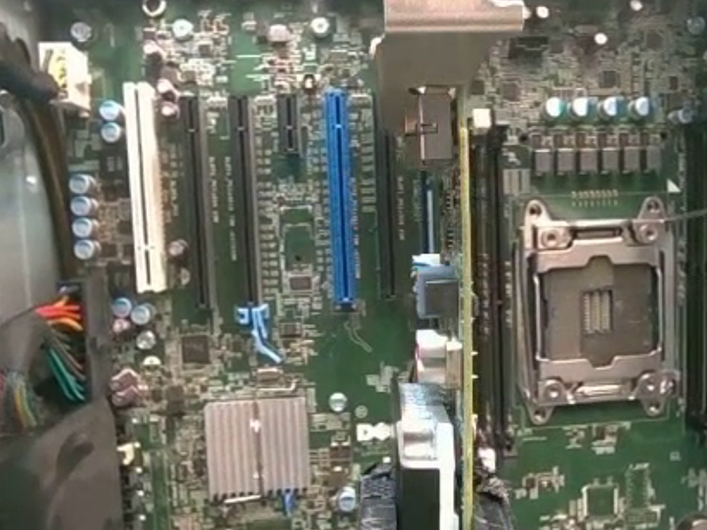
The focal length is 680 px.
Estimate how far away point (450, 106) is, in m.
0.136
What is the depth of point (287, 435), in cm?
30.3
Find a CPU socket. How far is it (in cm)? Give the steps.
Location: (595, 280)
Endpoints: (593, 221), (598, 403)
Size in pixels = √((598 − 593)² + (403 − 221)²) = 182 px
Actual size ≈ 8.4 cm
Depth = focal length × actual size ÷ size in pixels = 680 × 8.4 ÷ 182 = 31.4 cm
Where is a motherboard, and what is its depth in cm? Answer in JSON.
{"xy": [269, 237], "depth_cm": 29.8}
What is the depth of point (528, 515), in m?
0.320
